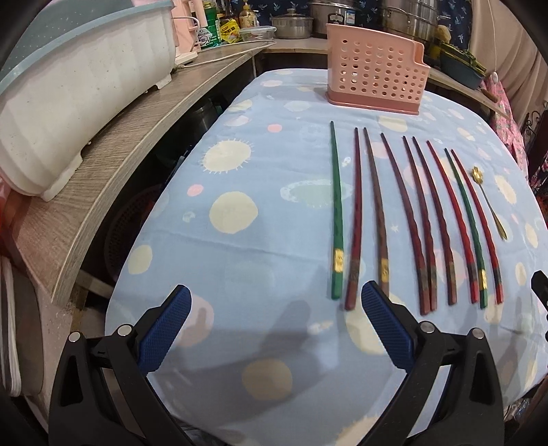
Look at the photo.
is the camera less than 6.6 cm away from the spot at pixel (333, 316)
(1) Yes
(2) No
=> (2)
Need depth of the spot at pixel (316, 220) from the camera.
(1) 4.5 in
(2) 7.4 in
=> (2)
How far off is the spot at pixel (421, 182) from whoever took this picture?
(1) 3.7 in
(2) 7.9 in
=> (2)
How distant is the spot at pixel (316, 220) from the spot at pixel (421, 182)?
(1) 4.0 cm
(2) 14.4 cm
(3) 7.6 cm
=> (2)
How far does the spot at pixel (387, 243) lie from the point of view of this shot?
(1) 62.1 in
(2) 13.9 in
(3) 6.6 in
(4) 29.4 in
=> (3)
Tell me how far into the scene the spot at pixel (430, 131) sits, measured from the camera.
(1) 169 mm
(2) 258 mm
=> (2)
